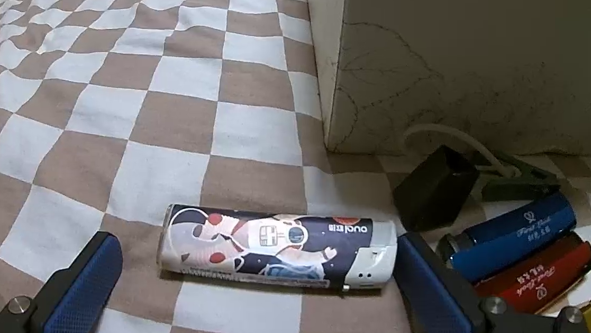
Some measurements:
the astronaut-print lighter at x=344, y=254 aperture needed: 2.2cm
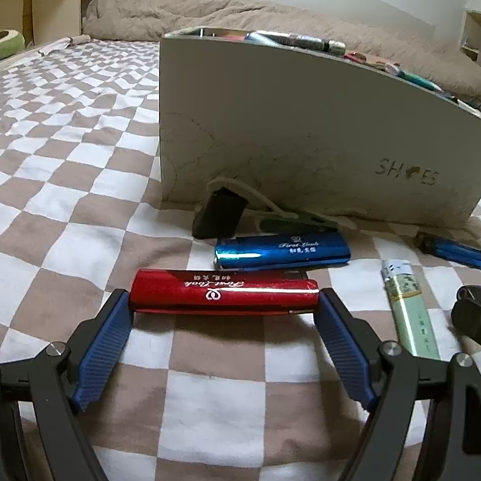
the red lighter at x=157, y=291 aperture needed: 1.8cm
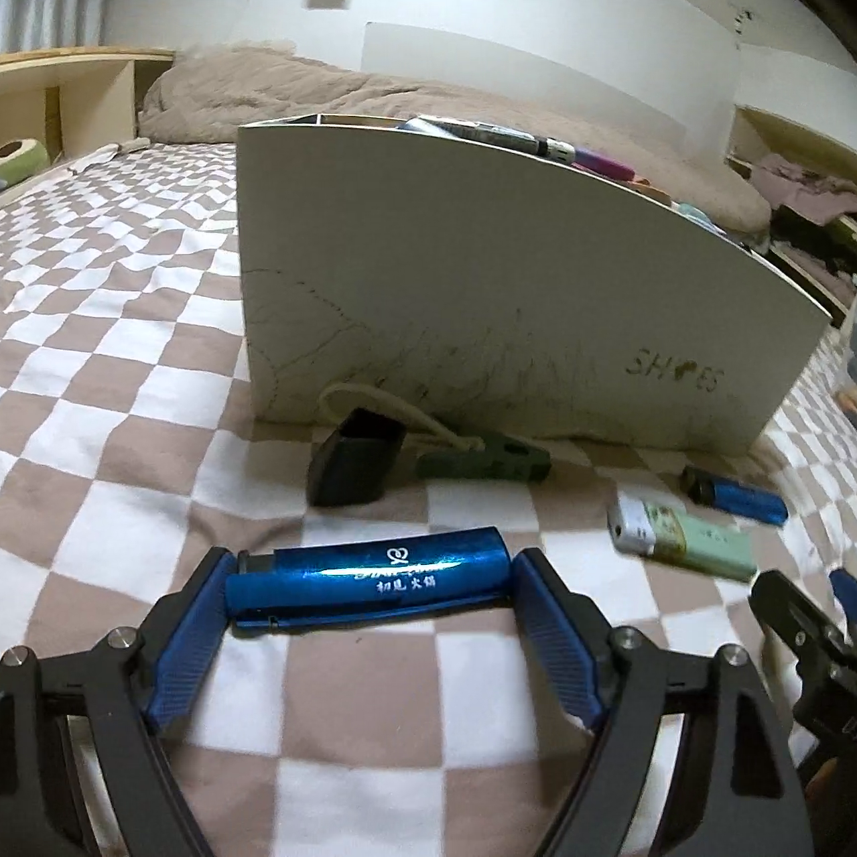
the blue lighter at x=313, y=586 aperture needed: 2.1cm
